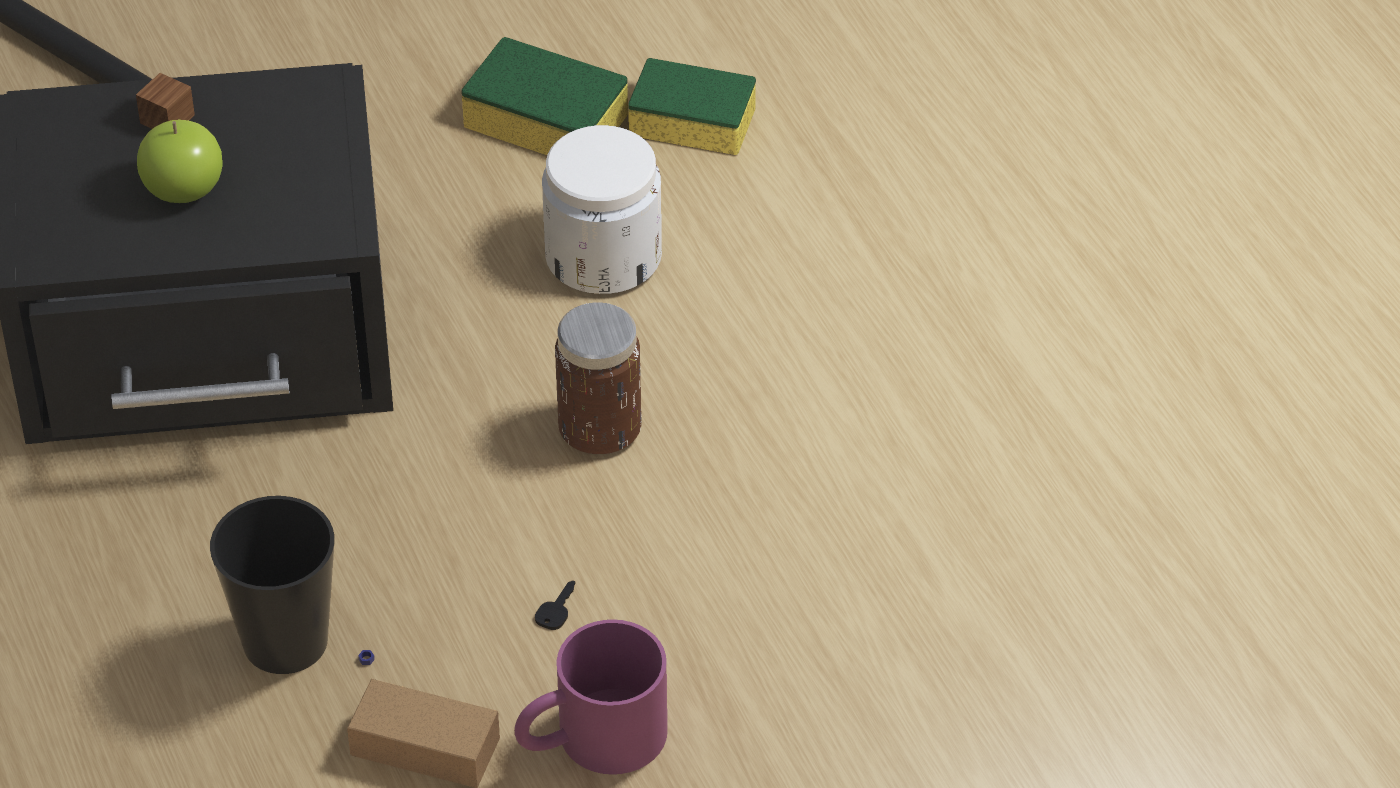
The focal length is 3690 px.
**Question:** the sponge seen at (x=692, y=106) how wide
In feet, please.
**Answer:** 0.2 feet

**Question:** What's the actual width across the jar seen at (x=598, y=378) (feet)?
**Answer:** 0.2 feet

**Question:** If you measured the cup seen at (x=277, y=579) with a tape, what would you get along its longest side (feet)?
**Answer:** 0.4 feet

